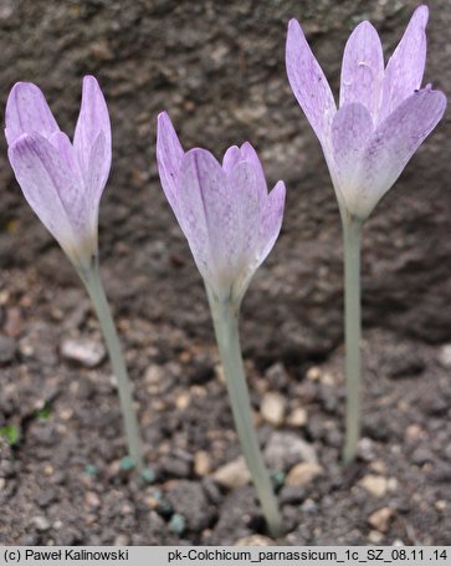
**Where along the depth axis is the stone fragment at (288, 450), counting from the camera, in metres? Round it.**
That's 0.49 metres.

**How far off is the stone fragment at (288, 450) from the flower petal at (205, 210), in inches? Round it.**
Best guess: 5 inches.

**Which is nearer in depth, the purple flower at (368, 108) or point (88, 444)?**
The purple flower at (368, 108) is closest.

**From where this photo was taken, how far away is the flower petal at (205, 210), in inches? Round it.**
Estimated at 15 inches.

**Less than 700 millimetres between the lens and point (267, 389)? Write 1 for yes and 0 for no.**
1

